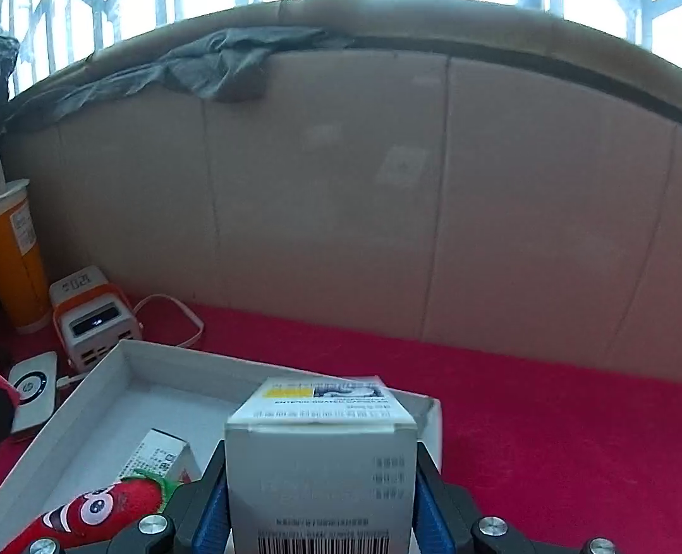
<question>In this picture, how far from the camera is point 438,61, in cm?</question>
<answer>roughly 24.7 cm</answer>
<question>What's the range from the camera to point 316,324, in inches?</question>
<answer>roughly 14.7 in</answer>
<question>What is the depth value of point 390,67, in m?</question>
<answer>roughly 0.258 m</answer>
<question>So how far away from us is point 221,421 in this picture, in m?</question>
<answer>roughly 0.262 m</answer>
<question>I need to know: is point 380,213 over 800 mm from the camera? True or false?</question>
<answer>false</answer>
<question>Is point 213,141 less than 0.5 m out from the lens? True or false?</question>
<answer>true</answer>
